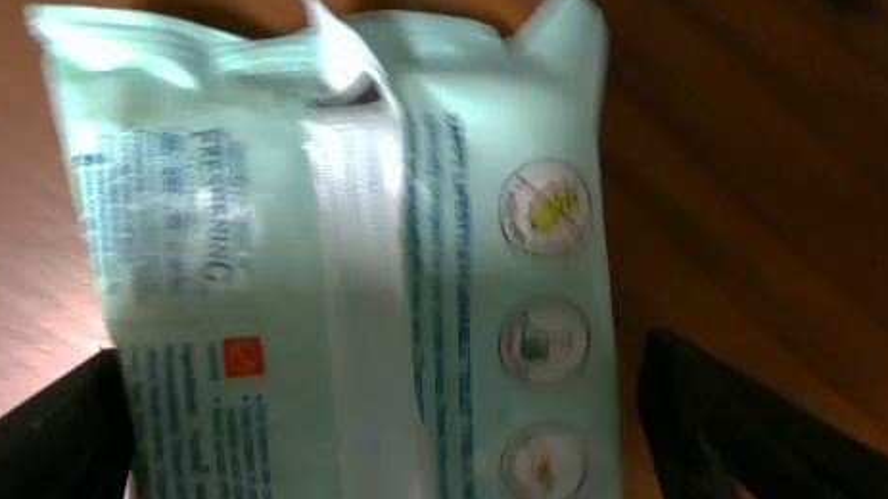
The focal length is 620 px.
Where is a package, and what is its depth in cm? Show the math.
Pixel: (336, 173)
Edge pixels: (93, 264), (603, 247)
Size in pixels = √((603 - 93)² + (264 - 247)²) = 510 px
Real size ≈ 7.0 cm
Distance = focal length × real size / size in pixels = 620 × 7.0 / 510 = 8.5 cm
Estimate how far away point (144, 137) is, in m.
0.083
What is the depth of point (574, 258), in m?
0.086
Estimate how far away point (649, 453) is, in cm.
7.5
